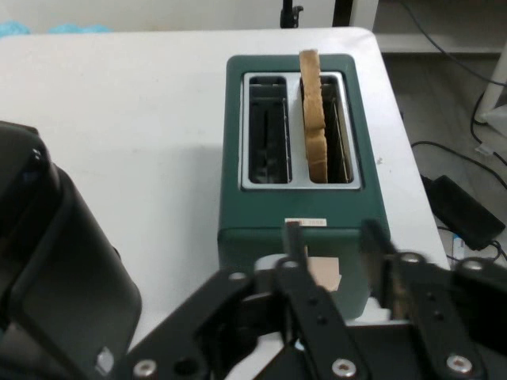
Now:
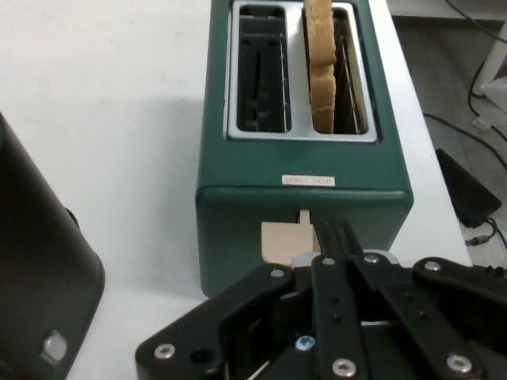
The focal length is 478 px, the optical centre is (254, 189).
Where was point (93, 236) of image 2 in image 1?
[130, 268]
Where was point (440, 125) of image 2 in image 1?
[445, 153]
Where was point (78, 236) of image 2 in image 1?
[122, 269]
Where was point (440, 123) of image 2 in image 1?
[445, 151]
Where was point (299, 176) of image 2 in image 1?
[298, 219]
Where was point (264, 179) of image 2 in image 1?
[270, 222]
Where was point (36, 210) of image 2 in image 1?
[94, 250]
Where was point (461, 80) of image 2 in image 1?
[463, 109]
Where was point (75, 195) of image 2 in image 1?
[114, 233]
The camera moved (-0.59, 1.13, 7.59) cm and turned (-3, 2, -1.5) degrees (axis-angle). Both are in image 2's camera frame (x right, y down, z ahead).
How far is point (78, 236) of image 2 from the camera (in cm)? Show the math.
In image 1: (122, 269)
Lens distortion: small
Without the rotation = (122, 269) rotated by (3, -2, 1.5) degrees = (103, 240)
Parallax in x = 103 - 78 = 25 px
Pixels from centre = 103 - 254 = -151 px
Depth = (focal length * move right - pixels from centre * move ahead) / parallax = (478 * (-0.59) - (-151) * 7.59) / 25 = (-282.02 - (-1146.09)) / 25 = 864.07 / 25 = 34.6 cm
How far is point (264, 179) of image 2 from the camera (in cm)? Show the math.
In image 1: (270, 222)
Lens distortion: small
Without the rotation = (270, 222) rotated by (3, -2, 1.5) degrees = (253, 197)
Parallax in y = 197 - 179 = 18 px
Pixels from centre = 197 - 189 = 8 px
Depth = (focal length * move down - pixels from centre * move ahead) / parallax = (478 * 1.13 - 8 * 7.59) / 18 = (540.14 - 60.72) / 18 = 479.42 / 18 = 26.6 cm
